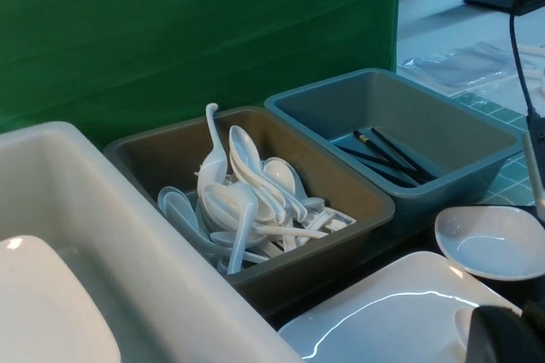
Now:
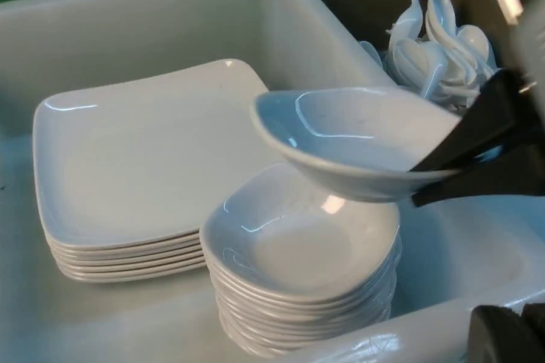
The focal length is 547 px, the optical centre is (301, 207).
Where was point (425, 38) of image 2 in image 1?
[233, 177]
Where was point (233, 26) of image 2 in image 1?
[22, 196]
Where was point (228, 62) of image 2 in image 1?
[16, 242]
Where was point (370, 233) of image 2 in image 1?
out of view
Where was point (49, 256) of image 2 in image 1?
out of view
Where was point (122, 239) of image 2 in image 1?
out of view
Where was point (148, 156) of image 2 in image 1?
out of view
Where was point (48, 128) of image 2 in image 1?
out of view
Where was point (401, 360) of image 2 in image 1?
out of view
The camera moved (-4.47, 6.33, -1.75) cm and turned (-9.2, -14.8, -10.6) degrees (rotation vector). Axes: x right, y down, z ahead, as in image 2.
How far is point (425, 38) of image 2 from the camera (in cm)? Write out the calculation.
In image 1: (233, 177)
Lens distortion: small
With the camera's turn undone = (233, 177) rotated by (9.2, 14.8, 10.6) degrees = (390, 88)
Parallax in y = 88 − 38 = 50 px
Pixels from centre = 88 − 207 = -119 px
Depth = (focal length × move down − pixels from centre × move ahead) ÷ parallax = (547 × 6.33 − (-119) × (-1.75)) ÷ 50 = (3462.51 − 208.25) ÷ 50 = 3254.26 ÷ 50 = 65.1 cm
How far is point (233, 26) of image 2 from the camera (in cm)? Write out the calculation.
In image 1: (22, 196)
Lens distortion: small
With the camera's turn undone = (22, 196) rotated by (9.2, 14.8, 10.6) degrees = (192, 76)
Parallax in y = 76 − 26 = 50 px
Pixels from centre = 76 − 207 = -131 px
Depth = (focal length × move down − pixels from centre × move ahead) ÷ parallax = (547 × 6.33 − (-131) × (-1.75)) ÷ 50 = (3462.51 − 229.25) ÷ 50 = 3233.26 ÷ 50 = 64.7 cm
